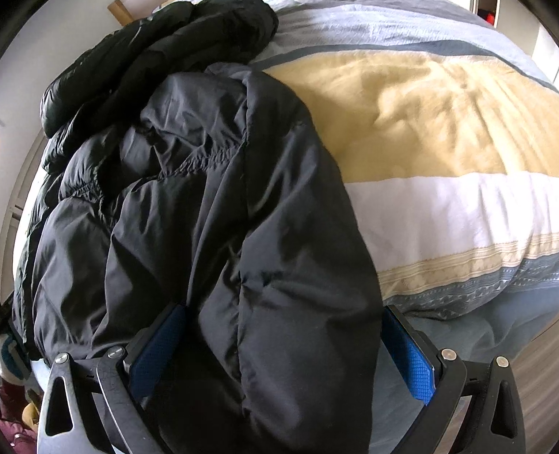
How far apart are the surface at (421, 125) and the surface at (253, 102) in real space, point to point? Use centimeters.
15.2
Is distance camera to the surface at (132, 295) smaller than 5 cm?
No.
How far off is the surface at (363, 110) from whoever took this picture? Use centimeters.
17.3
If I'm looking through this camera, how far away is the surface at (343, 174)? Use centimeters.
15.3
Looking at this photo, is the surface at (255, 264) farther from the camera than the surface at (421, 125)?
No.
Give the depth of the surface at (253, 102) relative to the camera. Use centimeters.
11.5
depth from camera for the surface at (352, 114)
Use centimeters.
17.3
